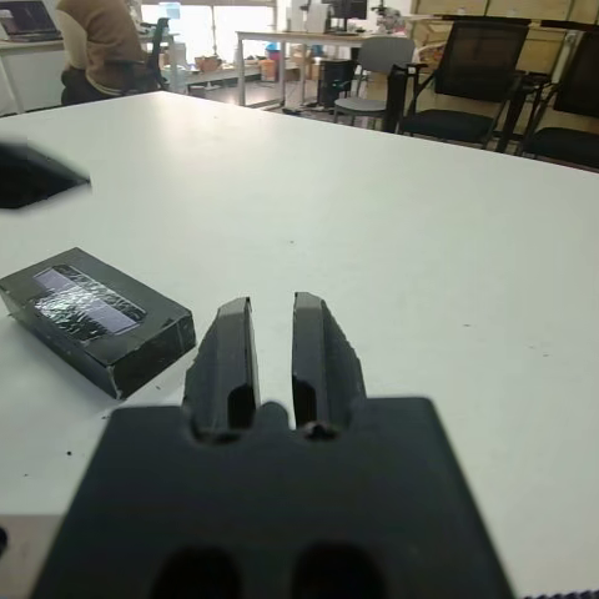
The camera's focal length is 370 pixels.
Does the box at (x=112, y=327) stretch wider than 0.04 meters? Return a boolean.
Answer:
true
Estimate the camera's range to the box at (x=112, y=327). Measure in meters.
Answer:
0.201 meters
